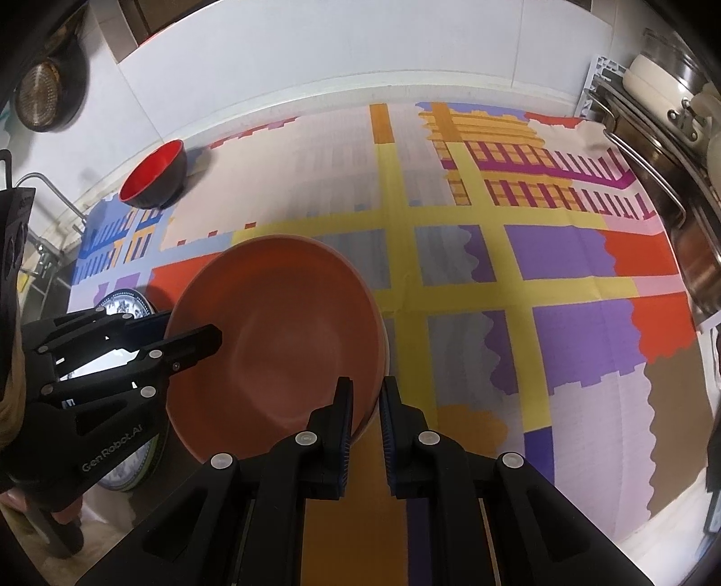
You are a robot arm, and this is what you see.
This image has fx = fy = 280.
Input: Calculate the distance from the surface at <177, 418> to the surface at <444, 185>. Measure in centimetres.
Output: roughly 29.5 cm
Input: Order the surface at <444, 185> and the surface at <573, 404> by distance to the camera: which is closest?
Output: the surface at <573, 404>
Input: Could you estimate how far the surface at <297, 359> is from the camera? Measure in centimetres.
Output: roughly 16.4 cm
Input: What's the camera's distance to the surface at <205, 313>? Measure in centimetres.
Output: roughly 15.4 cm
Input: Now find how far the surface at <297, 359> is from the surface at <314, 355>. Measure in centimetres.
Output: roughly 1.1 cm
Input: Checking: how far is the surface at <362, 232> from my camera right now? Measure in centimetres.
Output: roughly 24.0 cm
